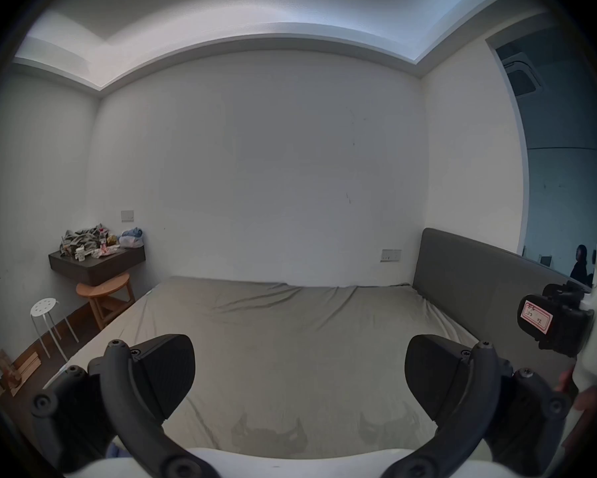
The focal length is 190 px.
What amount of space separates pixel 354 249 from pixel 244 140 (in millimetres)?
1103

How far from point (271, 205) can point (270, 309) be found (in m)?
0.67

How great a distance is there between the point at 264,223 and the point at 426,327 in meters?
1.22

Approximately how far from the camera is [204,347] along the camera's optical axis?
0.67 metres

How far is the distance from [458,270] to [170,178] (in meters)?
2.07

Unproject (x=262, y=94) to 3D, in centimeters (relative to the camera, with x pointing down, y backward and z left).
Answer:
(-103.5, -108.3, 25.7)

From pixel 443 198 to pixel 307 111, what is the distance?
1.15m

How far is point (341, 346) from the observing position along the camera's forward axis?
29.76 inches

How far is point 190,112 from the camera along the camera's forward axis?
42.15 inches

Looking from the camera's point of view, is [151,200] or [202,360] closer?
[202,360]

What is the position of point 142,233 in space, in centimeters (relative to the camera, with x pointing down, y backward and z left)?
(-5.6, -119.5, 126.7)

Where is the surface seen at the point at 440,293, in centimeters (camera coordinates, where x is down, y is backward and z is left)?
(36.4, -102.0, -97.3)

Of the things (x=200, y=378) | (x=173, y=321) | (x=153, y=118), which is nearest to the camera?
(x=200, y=378)

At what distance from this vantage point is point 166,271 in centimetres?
131.2

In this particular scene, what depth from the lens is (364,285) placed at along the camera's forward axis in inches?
55.44

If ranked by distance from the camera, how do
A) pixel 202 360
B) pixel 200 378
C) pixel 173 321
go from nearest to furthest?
pixel 200 378, pixel 202 360, pixel 173 321

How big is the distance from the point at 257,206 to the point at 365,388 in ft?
3.87

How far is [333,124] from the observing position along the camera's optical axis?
115.5cm

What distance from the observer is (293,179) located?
1.23 m

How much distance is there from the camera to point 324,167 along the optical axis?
1.22 m

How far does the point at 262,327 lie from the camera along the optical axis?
864mm

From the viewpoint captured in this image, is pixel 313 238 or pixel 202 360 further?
pixel 313 238

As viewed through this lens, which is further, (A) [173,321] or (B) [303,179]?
(B) [303,179]
